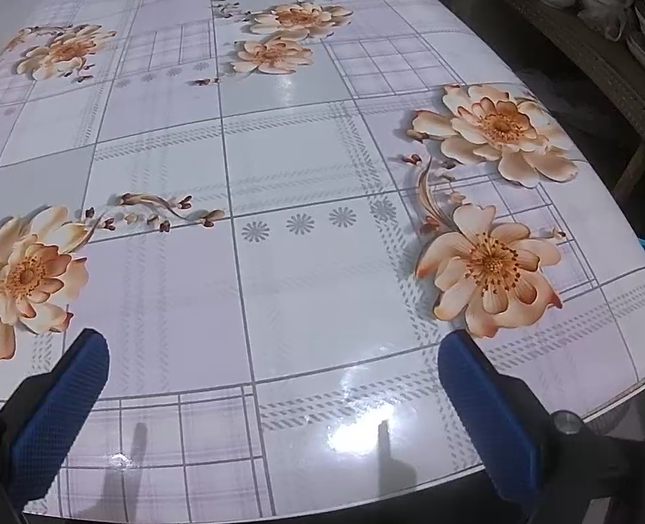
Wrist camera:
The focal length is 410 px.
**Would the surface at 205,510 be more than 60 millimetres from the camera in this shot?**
yep

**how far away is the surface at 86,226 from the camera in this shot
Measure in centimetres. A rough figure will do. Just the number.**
22

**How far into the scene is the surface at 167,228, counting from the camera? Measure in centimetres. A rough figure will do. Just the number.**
22

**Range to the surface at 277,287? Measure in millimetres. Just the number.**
201

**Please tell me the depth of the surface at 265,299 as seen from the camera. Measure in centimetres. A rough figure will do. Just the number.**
20

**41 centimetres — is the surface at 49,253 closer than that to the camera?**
yep

